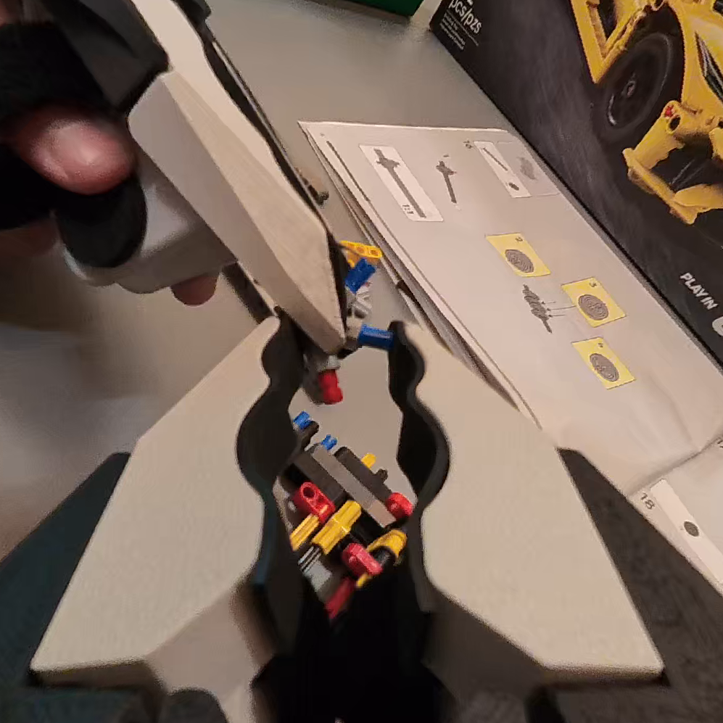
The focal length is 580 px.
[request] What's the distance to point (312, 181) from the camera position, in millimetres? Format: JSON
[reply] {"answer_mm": 310}
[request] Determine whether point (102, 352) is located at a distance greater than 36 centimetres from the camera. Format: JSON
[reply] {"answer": false}
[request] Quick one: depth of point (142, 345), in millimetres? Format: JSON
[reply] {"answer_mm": 220}
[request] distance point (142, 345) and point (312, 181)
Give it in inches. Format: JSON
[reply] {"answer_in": 5.4}
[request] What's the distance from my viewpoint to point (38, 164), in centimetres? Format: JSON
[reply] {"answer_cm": 12.9}
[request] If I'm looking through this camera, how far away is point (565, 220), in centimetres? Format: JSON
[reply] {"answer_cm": 41.5}
